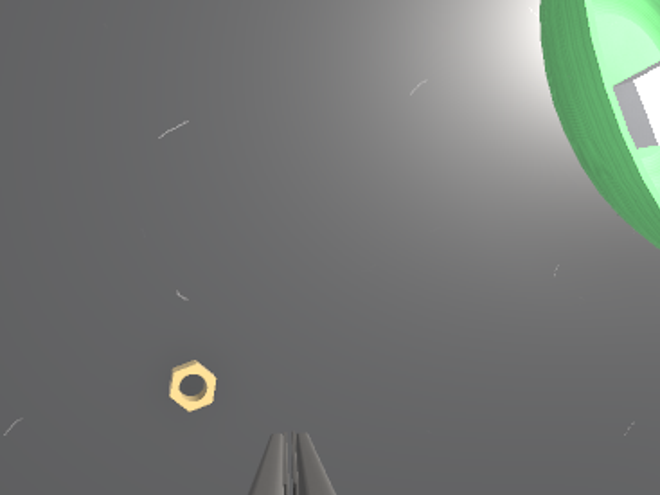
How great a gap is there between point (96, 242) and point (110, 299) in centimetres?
1.8

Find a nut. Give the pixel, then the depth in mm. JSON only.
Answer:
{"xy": [198, 398], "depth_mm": 171}

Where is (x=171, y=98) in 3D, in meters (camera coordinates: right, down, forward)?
(-0.048, -0.046, 0.174)

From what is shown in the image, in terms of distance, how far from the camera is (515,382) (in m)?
0.213

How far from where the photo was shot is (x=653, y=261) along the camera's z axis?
0.238 meters

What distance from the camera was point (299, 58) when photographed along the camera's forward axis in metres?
0.187

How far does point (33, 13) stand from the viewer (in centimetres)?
15.9

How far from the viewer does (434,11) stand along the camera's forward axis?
0.203 m

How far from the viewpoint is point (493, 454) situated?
0.210m

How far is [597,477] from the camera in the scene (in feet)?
0.751

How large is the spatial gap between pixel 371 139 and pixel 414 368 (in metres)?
0.078

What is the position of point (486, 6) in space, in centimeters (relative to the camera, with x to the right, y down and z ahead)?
(6.0, -9.2, 21.1)

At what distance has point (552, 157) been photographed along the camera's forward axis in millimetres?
219
